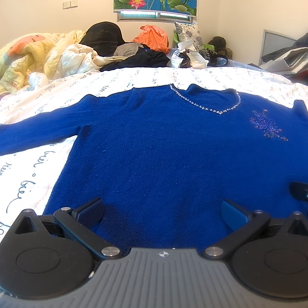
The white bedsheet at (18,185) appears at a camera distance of 167 mm.
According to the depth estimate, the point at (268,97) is 398 mm from the camera.
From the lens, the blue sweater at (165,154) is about 197 mm away.
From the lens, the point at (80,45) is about 644 mm away.
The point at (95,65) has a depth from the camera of 665 mm.
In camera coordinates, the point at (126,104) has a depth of 316 mm.
